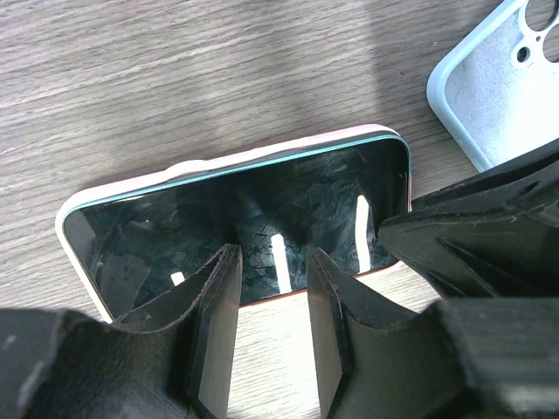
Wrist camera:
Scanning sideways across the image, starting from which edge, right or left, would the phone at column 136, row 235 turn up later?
Right.

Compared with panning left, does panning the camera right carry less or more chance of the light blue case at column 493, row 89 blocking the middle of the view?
More.

